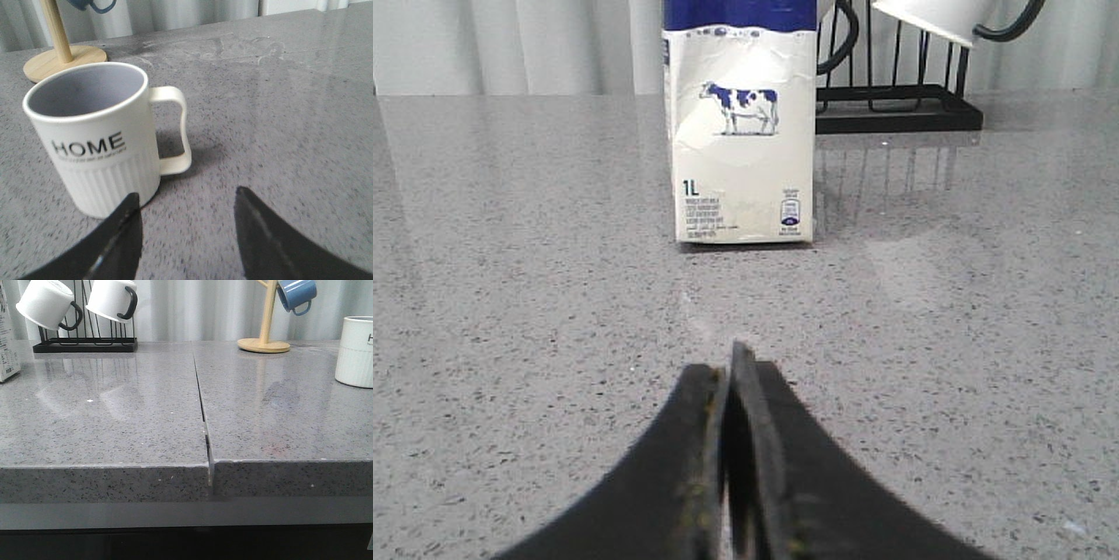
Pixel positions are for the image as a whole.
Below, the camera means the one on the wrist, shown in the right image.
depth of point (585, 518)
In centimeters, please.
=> 7.0 cm, roughly.
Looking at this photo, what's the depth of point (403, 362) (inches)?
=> Approximately 11.0 in.
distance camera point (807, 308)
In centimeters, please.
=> Somewhere near 31.6 cm.
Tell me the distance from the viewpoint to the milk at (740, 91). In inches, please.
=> Approximately 13.1 in.
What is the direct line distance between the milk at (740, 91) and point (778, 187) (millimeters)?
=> It comes to 53 mm.
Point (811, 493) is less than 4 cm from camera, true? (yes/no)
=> No.
